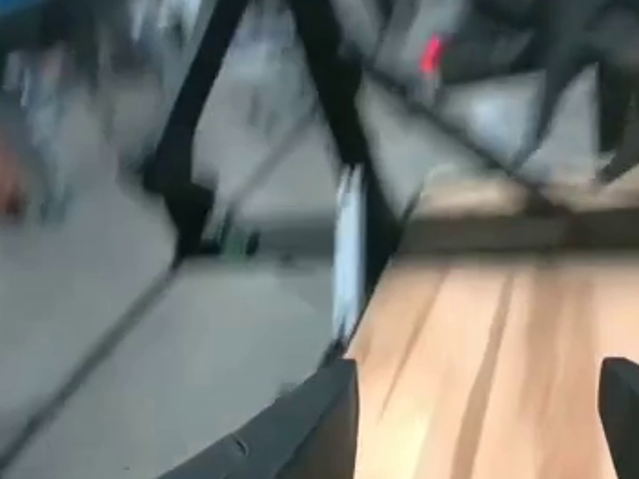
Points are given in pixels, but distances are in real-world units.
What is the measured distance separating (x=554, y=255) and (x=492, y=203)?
10.9cm

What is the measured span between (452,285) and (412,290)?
1.63 inches

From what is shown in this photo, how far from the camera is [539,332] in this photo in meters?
0.482

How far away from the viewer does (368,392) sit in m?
0.494

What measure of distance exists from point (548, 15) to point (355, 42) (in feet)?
0.828

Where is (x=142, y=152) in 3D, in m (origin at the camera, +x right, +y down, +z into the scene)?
(-0.184, -0.092, 0.678)

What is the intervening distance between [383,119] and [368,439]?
0.912 ft

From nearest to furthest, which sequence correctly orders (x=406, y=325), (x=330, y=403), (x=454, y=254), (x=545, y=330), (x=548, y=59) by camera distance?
1. (x=330, y=403)
2. (x=548, y=59)
3. (x=545, y=330)
4. (x=406, y=325)
5. (x=454, y=254)

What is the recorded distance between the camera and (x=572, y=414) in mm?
405

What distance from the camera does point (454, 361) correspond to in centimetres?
48.9

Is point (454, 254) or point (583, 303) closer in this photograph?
point (583, 303)

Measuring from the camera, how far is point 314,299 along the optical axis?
615mm

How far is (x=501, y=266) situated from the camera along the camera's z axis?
0.571 meters

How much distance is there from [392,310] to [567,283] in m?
0.169

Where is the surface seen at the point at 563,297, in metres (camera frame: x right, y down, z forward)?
(0.220, 0.052, 0.505)

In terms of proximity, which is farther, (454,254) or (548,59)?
(454,254)

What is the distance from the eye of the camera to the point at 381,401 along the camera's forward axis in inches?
18.93

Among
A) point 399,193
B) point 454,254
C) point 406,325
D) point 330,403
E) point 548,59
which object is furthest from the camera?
point 399,193

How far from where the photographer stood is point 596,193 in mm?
596

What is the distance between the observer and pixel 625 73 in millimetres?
268

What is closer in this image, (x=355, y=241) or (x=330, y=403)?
(x=330, y=403)

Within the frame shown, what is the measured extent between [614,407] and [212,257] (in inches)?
26.84

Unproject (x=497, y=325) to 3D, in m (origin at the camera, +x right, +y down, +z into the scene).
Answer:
(0.158, 0.076, 0.506)
